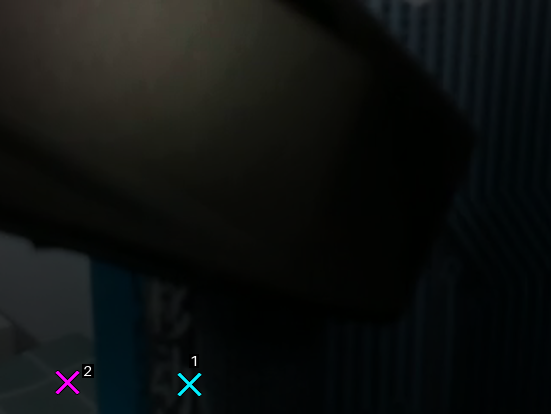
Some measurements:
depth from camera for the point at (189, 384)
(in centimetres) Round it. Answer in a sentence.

I'd estimate 9 cm.

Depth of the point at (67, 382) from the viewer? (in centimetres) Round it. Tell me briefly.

57 cm.

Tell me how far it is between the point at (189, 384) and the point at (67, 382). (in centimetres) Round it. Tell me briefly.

Just about 50 cm.

